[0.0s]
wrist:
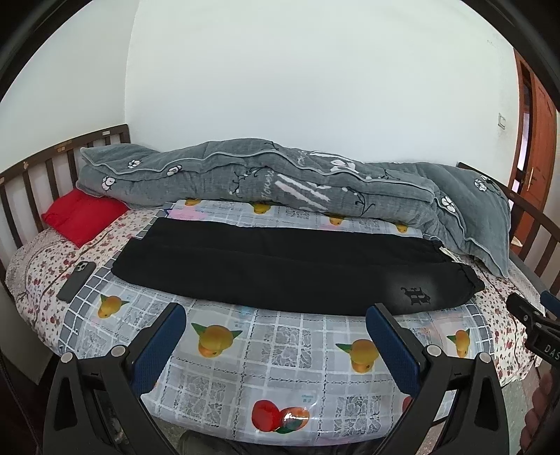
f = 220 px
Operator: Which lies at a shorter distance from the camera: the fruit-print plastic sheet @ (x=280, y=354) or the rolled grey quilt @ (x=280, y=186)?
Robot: the fruit-print plastic sheet
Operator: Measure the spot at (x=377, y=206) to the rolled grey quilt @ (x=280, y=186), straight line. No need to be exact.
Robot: 32 centimetres
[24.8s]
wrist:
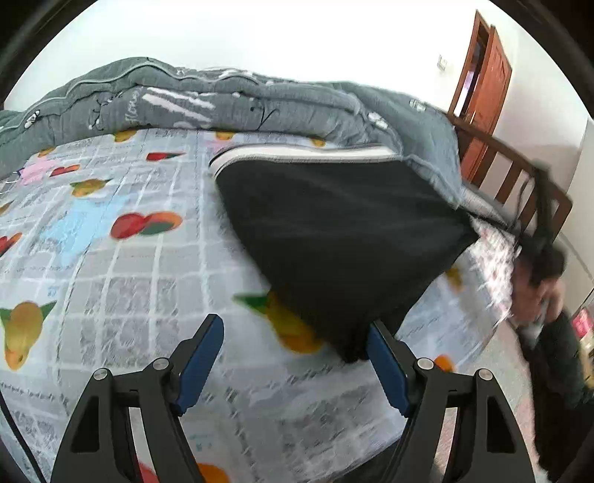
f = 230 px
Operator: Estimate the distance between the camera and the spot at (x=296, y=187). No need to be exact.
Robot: 23 centimetres
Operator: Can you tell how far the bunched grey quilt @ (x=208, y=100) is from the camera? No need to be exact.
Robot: 39 centimetres
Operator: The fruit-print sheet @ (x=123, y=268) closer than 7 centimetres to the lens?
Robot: no
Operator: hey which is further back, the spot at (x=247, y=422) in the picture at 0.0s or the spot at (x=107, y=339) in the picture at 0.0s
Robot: the spot at (x=107, y=339) in the picture at 0.0s
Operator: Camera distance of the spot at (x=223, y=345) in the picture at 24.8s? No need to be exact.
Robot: 14 centimetres
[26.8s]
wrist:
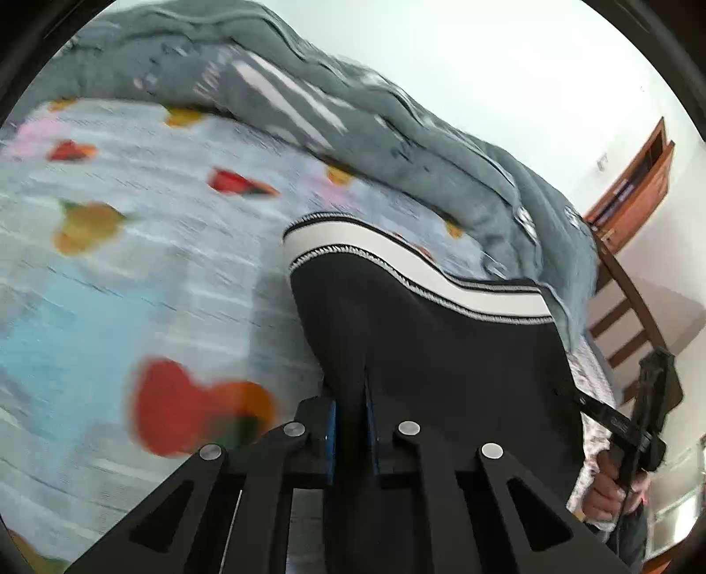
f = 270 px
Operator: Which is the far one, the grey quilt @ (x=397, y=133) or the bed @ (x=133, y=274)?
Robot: the grey quilt
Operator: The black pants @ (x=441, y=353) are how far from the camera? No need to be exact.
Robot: 18 centimetres
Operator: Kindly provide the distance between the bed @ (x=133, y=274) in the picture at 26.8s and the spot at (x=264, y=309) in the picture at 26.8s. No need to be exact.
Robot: 10 centimetres
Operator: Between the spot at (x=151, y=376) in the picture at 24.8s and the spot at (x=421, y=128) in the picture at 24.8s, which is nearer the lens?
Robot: the spot at (x=151, y=376) in the picture at 24.8s
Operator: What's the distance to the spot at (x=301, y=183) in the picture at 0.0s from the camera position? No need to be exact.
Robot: 66 centimetres
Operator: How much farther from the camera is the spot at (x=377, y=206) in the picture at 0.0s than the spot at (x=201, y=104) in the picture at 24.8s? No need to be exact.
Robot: 25 centimetres
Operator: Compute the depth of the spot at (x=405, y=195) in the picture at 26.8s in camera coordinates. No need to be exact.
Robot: 44 centimetres
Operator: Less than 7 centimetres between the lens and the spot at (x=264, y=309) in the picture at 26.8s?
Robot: no
